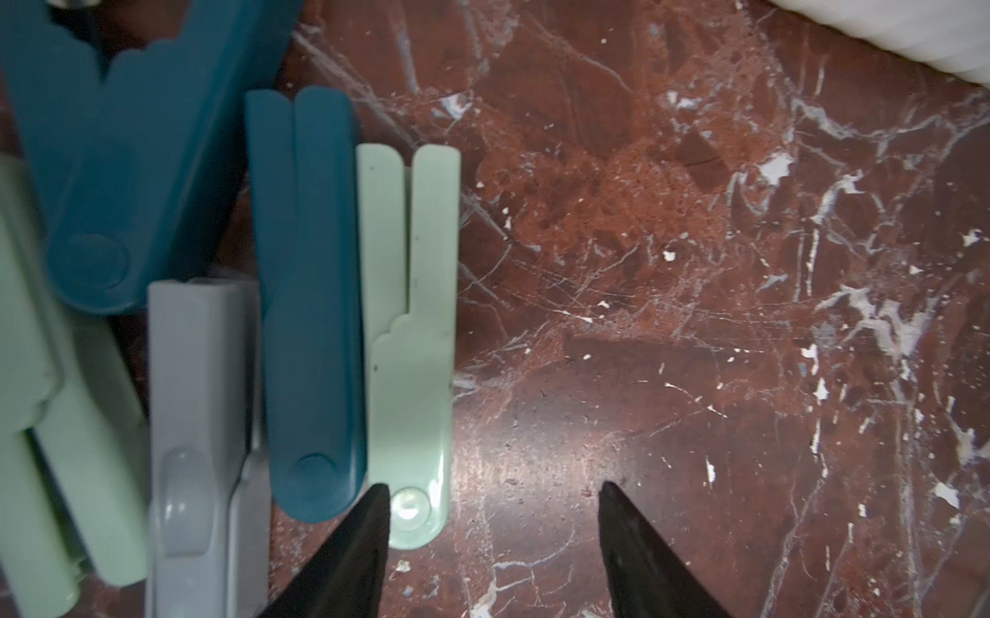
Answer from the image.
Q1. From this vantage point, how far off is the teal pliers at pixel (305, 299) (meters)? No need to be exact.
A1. I'd say 0.12 m.

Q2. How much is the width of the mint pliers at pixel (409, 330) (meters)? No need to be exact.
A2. Roughly 0.03 m.

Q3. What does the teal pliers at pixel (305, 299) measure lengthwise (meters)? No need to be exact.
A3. Roughly 0.14 m.

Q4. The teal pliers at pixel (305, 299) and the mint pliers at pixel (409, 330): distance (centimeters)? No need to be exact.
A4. Around 4 cm.

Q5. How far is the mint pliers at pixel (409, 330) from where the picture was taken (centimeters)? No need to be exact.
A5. 13 cm from the camera.

